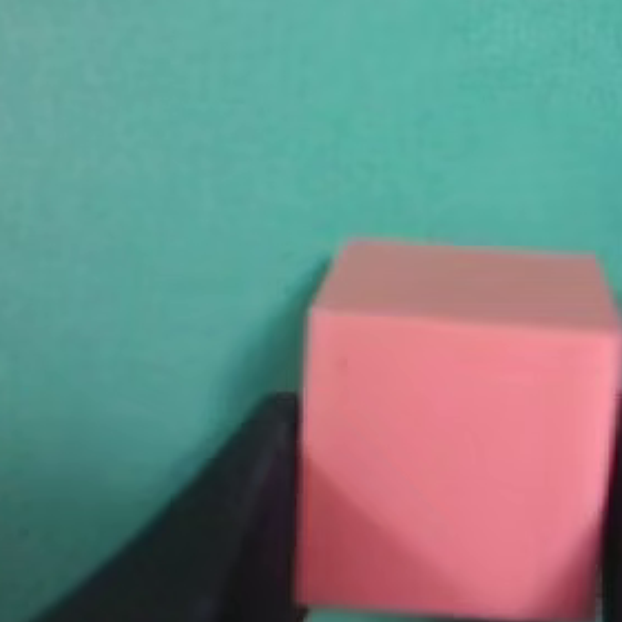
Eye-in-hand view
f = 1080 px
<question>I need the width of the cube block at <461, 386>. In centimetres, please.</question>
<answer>~3.1 cm</answer>
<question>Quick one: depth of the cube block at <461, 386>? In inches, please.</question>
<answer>~4.2 in</answer>
